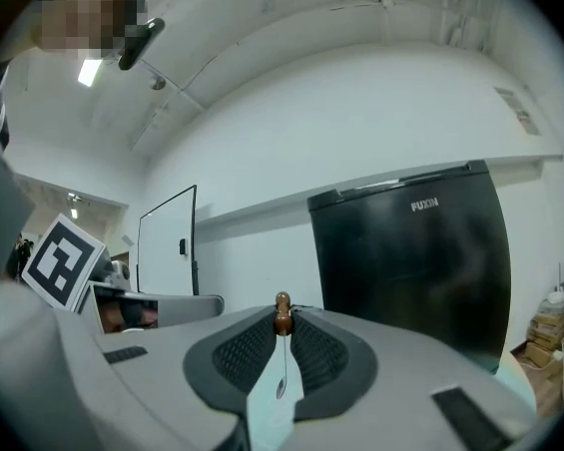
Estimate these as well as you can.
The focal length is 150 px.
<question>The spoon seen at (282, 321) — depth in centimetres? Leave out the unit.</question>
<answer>9.4</answer>
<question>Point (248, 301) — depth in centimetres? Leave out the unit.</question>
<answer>101.4</answer>
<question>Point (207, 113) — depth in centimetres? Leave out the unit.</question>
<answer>151.7</answer>
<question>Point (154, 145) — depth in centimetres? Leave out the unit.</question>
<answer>191.5</answer>
